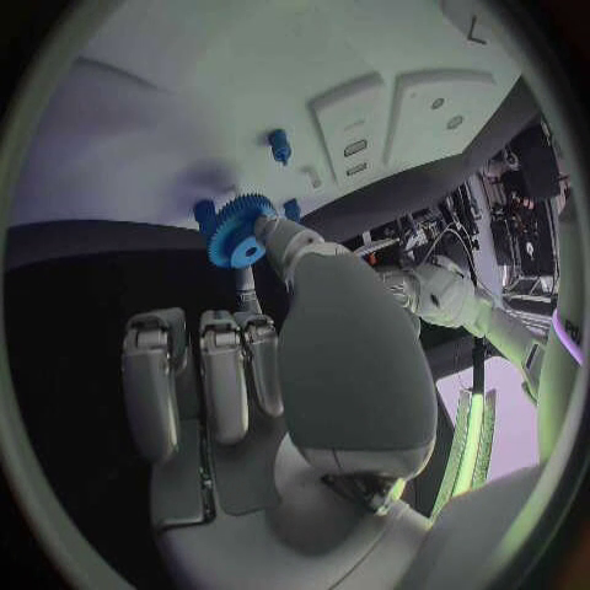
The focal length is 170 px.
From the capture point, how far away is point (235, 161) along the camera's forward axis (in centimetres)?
10.8

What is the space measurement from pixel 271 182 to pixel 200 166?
0.239 feet

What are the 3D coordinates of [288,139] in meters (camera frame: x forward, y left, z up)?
(0.106, 0.001, 0.096)

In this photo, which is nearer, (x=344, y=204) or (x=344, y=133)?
(x=344, y=133)

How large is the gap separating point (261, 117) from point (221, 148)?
32 mm

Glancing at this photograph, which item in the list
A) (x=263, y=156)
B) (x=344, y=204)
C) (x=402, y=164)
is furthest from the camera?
(x=344, y=204)

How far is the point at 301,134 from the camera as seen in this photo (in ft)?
0.342

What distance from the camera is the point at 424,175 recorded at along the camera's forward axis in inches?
8.15

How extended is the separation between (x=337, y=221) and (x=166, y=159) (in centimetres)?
34.1

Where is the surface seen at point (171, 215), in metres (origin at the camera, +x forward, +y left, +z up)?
(0.128, 0.114, 0.061)

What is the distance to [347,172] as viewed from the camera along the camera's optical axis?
159mm

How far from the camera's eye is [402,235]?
1.185 metres

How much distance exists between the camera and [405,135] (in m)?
0.108

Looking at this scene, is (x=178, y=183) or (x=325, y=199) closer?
(x=178, y=183)

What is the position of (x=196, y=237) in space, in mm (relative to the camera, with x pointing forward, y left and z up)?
(199, 128, 63)

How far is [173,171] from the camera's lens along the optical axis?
0.286 feet

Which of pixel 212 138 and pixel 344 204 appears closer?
pixel 212 138

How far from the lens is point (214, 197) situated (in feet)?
0.448

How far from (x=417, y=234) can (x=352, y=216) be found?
108.3 cm

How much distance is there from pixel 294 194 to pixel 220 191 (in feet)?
0.303

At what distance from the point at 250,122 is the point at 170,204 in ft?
0.296

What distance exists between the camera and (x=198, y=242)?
0.212 metres

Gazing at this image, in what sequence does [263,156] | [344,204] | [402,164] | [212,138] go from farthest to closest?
[344,204] > [402,164] > [263,156] > [212,138]
